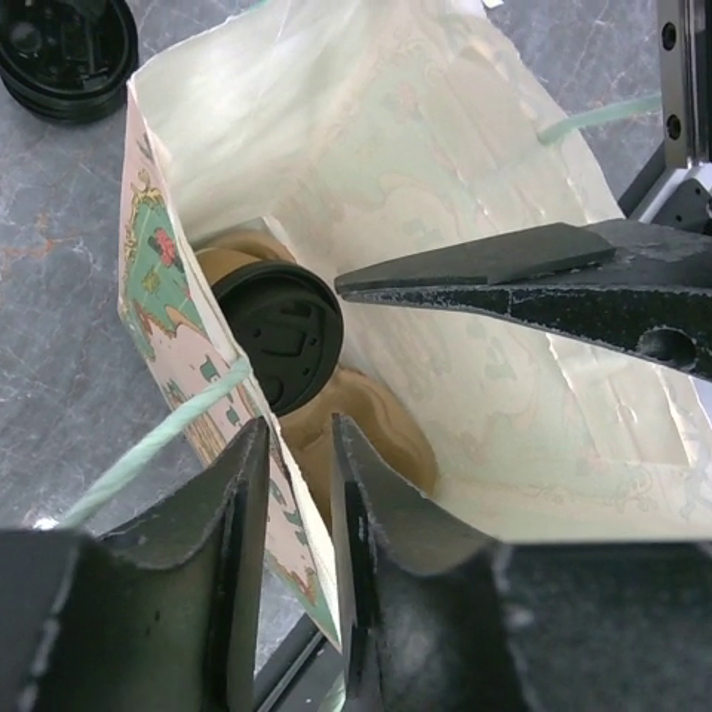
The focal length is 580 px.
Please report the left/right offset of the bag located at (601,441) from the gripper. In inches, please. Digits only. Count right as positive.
4.7

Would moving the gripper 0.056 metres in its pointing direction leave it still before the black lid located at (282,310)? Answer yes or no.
yes

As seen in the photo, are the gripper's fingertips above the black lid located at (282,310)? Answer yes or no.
no

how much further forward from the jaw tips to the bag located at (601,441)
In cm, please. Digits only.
3.9

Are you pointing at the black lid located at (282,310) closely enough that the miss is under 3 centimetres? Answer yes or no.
no

